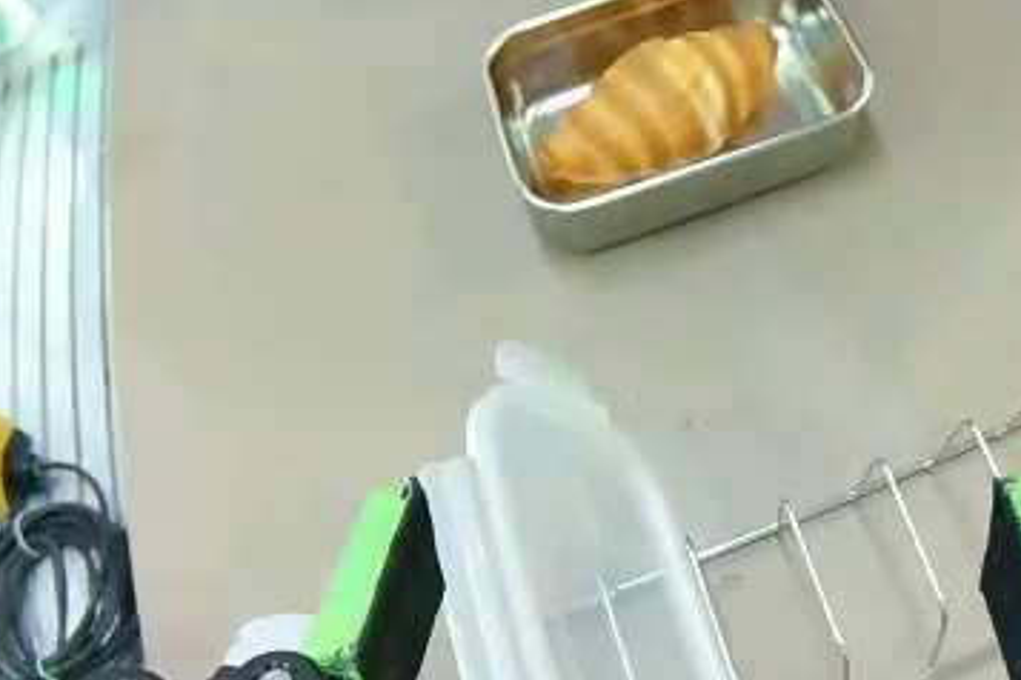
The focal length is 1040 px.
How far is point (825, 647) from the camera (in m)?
0.388
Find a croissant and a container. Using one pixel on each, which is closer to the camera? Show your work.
Croissant: at (676, 98), depth ≈ 51.5 cm
Container: at (547, 58), depth ≈ 57.9 cm
Comparison: 51.5 < 57.9
Closer: croissant
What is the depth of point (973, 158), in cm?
49.8
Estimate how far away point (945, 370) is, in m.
0.441
